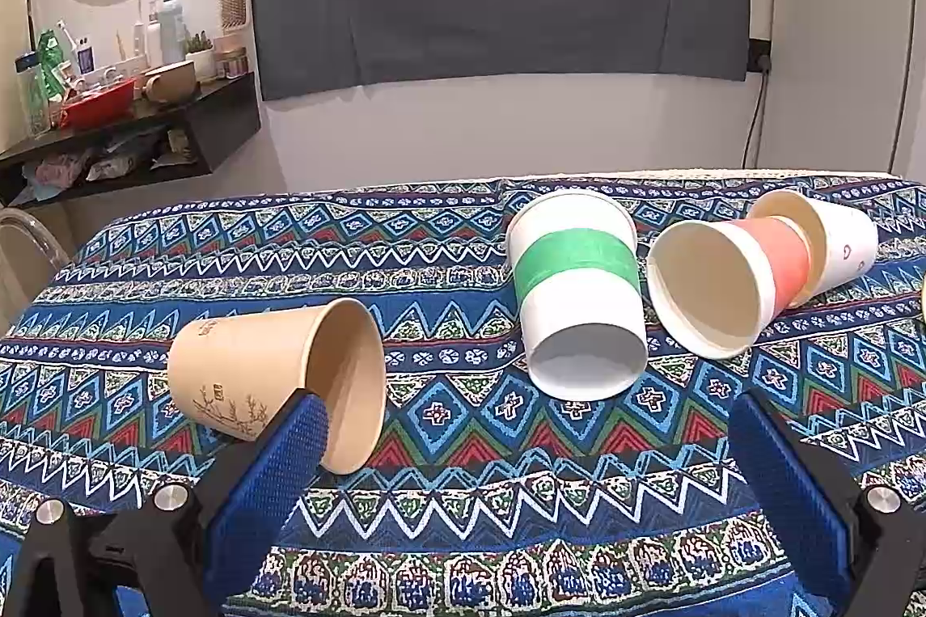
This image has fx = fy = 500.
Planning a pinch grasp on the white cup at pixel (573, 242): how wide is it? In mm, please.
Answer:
Looks like 55 millimeters.
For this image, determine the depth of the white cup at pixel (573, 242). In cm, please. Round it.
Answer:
I'd say 23 centimeters.
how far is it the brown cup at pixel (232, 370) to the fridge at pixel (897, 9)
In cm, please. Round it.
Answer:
108 centimeters
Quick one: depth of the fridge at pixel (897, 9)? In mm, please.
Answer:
That's 662 millimeters.
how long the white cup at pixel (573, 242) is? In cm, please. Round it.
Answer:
It measures roughly 11 centimeters.
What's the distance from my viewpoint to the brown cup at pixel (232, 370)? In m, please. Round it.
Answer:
0.16 meters.
